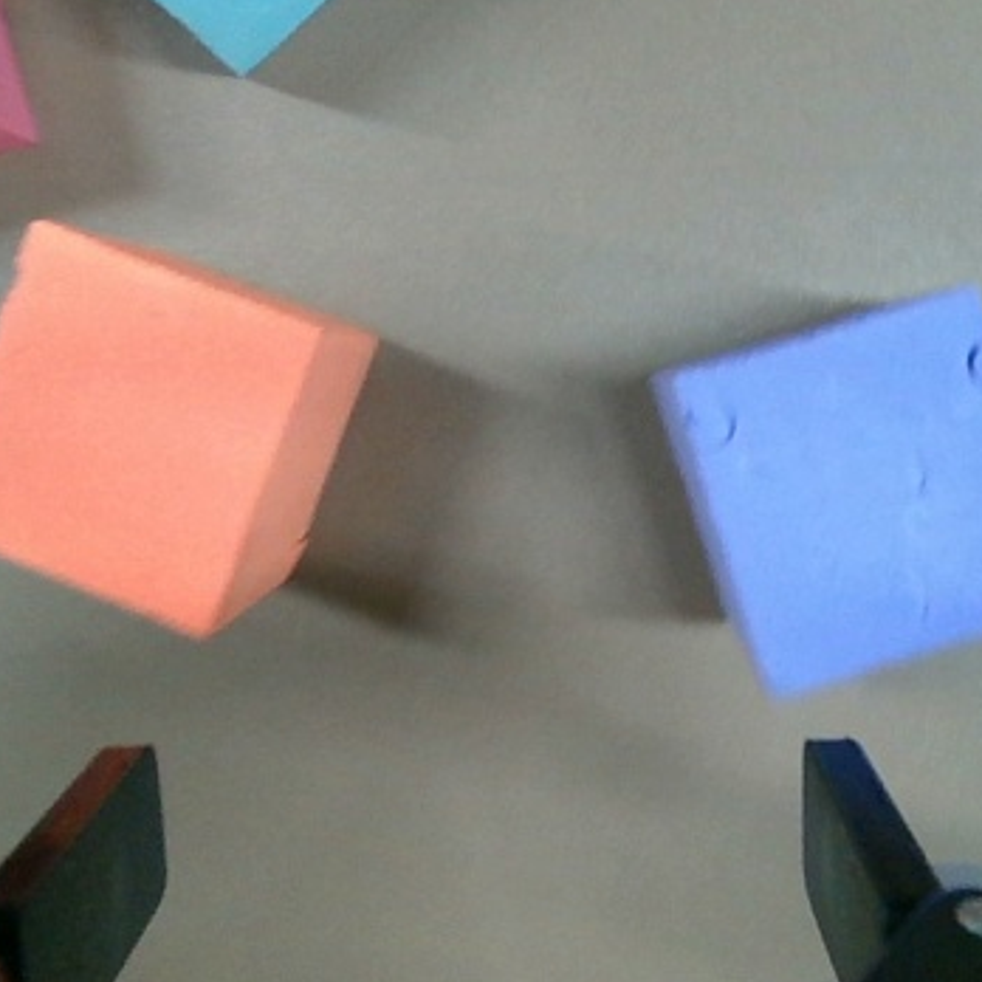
<question>To drag the purple block seen at <867, 483> away from the orange block seen at <150, 421>, should I pull it rightward in the picture?</question>
<answer>yes</answer>
<question>From the camera's view, to catch the orange block seen at <150, 421> before it topples sideways into the purple block seen at <867, 483>, put the support on its left or right side?</question>
<answer>right</answer>
